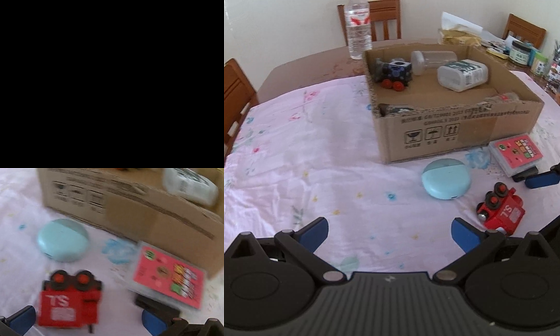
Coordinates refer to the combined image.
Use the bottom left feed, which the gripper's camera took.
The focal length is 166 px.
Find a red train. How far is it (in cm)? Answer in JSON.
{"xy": [70, 302], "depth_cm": 12.7}
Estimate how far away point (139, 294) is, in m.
0.155
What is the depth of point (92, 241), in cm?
19.2
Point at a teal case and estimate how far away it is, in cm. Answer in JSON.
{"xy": [63, 243], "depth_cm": 16.5}
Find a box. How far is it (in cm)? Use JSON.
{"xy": [139, 207], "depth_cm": 14.6}
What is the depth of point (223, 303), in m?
0.153
